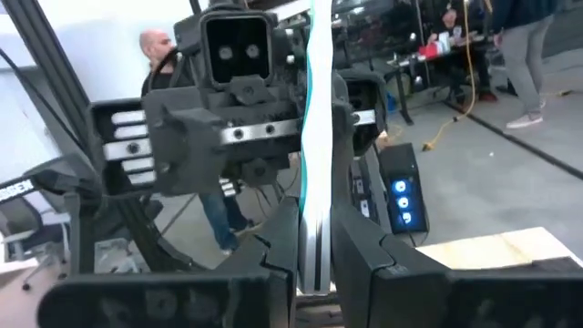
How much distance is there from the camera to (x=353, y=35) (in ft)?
14.64

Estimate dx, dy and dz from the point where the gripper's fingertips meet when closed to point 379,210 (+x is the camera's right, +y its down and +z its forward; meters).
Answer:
(0.511, 0.258, 1.622)

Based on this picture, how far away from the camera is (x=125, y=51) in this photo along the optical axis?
11.191ft

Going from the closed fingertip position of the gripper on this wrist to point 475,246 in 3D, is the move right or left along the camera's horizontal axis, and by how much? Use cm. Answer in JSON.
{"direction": "right", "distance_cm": 39.6}

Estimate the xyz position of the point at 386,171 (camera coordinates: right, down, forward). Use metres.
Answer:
(0.605, 0.057, 1.860)

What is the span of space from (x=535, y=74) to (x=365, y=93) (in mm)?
3552

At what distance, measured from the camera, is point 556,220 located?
172.8cm

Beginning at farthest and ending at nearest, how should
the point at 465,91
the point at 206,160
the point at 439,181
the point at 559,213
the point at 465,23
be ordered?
the point at 465,91 > the point at 465,23 > the point at 439,181 > the point at 559,213 > the point at 206,160

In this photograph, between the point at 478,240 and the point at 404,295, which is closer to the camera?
the point at 404,295

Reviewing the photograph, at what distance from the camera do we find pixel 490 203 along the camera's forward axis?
2042 mm

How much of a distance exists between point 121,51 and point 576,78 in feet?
17.95

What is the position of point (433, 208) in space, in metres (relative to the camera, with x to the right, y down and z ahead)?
(1.061, 0.338, 2.191)

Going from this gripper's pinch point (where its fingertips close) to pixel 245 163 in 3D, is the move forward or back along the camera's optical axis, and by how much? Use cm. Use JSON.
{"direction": "forward", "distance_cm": 7.7}

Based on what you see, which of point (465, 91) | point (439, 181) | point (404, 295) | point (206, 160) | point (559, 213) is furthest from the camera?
point (465, 91)

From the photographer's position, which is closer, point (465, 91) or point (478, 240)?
point (478, 240)

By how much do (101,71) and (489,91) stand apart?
16.009 feet

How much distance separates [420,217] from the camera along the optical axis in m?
1.89

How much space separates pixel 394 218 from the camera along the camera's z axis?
192.8cm

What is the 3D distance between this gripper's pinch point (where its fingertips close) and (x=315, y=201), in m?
0.02

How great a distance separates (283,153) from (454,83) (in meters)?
4.74

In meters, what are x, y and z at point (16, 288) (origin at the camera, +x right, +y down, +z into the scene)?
(-2.805, 1.290, 3.014)

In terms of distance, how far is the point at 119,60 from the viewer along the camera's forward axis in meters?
3.42

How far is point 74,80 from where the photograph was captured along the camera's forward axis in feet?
1.53

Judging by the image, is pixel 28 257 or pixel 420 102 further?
pixel 420 102

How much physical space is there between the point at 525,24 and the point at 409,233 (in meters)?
2.21

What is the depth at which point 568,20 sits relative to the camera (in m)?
3.84

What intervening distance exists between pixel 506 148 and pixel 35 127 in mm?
4851
